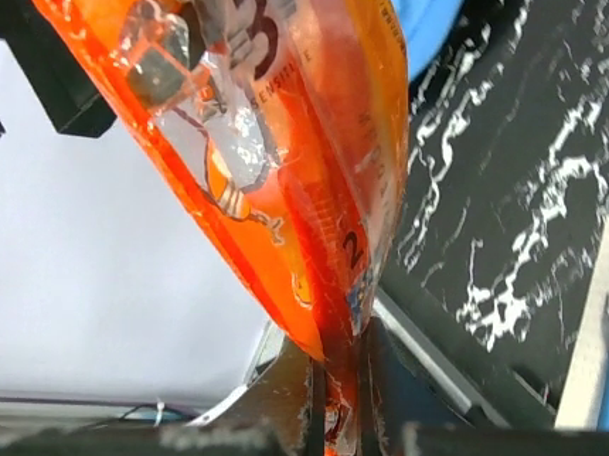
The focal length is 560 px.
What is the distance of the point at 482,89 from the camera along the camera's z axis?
0.486 m

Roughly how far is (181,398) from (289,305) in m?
0.707

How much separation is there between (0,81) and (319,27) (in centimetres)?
51.7

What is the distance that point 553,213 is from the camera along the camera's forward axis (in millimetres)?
392

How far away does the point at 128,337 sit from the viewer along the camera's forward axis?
0.679 m

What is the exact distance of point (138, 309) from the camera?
2.188ft

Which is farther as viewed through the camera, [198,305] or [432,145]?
[198,305]

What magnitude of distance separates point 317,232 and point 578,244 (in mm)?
336

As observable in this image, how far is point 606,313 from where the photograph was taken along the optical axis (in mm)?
302

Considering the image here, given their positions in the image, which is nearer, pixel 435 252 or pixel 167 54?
pixel 167 54

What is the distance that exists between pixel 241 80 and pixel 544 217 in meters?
0.370

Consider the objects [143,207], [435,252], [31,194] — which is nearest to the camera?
[435,252]

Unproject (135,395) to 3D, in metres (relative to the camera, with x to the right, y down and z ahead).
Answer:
(-0.216, 0.216, 0.720)

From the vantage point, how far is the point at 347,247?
0.096 metres

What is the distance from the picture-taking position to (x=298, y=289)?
9.3 cm

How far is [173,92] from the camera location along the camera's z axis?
0.077 metres

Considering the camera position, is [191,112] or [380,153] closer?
[191,112]

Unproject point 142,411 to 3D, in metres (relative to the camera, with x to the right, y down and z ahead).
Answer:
(-0.204, 0.232, 0.706)

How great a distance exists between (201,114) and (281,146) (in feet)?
0.040

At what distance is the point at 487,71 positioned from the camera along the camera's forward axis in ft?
1.594

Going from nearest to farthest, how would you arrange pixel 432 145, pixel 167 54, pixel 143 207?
pixel 167 54, pixel 432 145, pixel 143 207

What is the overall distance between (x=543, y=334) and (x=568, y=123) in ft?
0.514

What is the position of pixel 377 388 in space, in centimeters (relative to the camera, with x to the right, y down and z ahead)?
(1.2, 2.7, 9.0)
